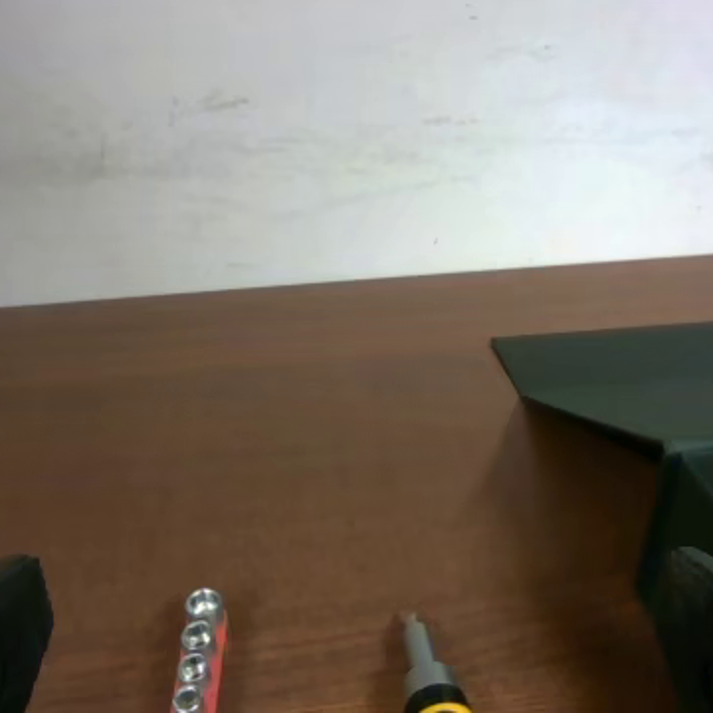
<question>How far is the screwdriver at (x=436, y=682) from the end of the gripper fingers, in millimetres? Just the number.</question>
<answer>172</answer>
